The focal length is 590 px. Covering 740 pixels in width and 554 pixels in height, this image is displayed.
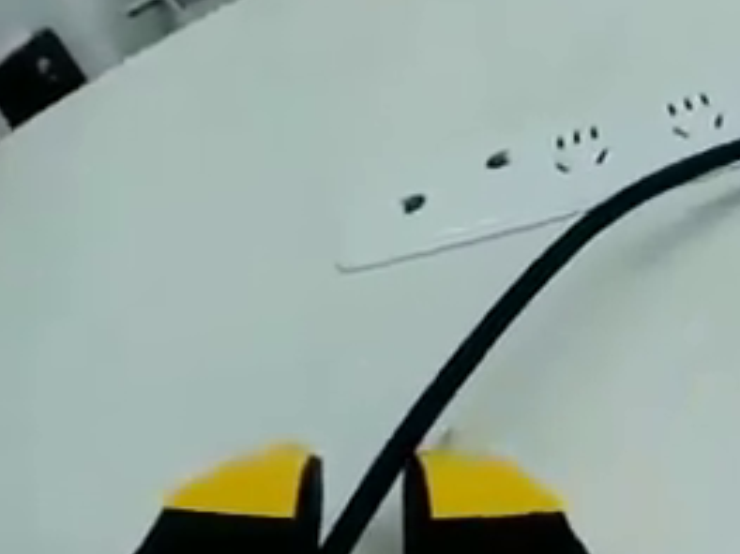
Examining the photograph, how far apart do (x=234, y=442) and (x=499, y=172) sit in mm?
127

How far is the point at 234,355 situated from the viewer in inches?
8.01

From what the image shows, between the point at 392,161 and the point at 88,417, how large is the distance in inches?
6.49

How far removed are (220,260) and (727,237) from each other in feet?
0.652

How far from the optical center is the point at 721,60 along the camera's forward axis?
0.186 meters

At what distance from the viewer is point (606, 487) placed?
0.114 m

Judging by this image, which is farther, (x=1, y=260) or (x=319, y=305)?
(x=1, y=260)

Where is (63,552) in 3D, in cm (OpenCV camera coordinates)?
(-10.0, 9.8, 16.7)

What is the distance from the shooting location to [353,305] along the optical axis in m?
0.195

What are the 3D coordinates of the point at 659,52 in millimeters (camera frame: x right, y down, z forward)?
(119, -87, 209)

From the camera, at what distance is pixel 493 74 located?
259mm

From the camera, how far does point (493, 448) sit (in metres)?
0.135

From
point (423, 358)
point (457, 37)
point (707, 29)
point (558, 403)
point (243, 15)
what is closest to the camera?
point (558, 403)

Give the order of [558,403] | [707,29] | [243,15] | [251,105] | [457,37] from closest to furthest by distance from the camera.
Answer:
[558,403] → [707,29] → [457,37] → [251,105] → [243,15]

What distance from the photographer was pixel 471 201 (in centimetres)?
20.3

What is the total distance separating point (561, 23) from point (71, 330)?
0.955ft

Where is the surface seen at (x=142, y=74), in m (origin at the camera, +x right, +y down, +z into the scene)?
(-0.297, -0.253, 0.696)

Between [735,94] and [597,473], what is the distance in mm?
138

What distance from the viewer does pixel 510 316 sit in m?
0.129

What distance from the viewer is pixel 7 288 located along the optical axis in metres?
0.369

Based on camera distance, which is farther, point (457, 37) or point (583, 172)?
point (457, 37)

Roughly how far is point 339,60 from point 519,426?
0.301 m

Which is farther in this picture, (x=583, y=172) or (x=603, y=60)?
(x=603, y=60)
